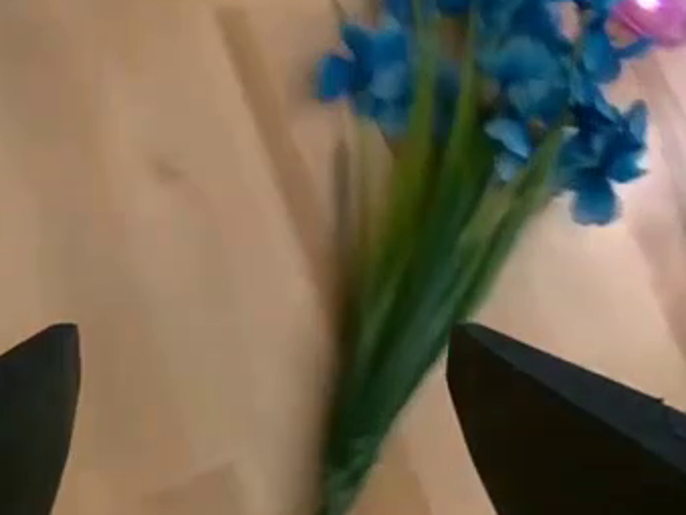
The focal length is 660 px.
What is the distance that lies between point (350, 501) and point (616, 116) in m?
0.143

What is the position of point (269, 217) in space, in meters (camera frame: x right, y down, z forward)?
(-0.024, -0.013, 0.210)

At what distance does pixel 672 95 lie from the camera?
11.85 inches

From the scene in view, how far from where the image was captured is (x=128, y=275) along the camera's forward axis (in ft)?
0.611

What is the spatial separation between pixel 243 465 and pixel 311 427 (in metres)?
0.024

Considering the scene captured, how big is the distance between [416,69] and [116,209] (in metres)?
0.113

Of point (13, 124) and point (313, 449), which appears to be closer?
point (13, 124)

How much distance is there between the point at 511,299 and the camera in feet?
0.803

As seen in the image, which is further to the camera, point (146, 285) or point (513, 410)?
point (146, 285)

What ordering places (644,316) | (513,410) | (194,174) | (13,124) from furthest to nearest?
(644,316) > (194,174) > (13,124) > (513,410)

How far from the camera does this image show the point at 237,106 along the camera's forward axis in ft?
0.696

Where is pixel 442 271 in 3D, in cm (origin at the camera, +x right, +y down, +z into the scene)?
(3.0, 0.4, 21.7)

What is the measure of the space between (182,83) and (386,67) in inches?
2.72

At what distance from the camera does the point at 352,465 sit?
0.652 ft

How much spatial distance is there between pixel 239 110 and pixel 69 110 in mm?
54

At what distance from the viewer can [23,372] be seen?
0.079m

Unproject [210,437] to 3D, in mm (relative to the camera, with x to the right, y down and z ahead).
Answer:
(-39, 52, 188)

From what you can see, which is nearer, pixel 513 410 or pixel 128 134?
pixel 513 410

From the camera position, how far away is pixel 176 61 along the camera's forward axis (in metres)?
0.206

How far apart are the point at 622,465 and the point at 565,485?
0.034ft

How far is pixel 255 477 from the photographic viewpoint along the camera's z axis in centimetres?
19.2

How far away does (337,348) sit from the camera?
0.695 ft

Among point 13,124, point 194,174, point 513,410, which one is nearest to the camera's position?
point 513,410
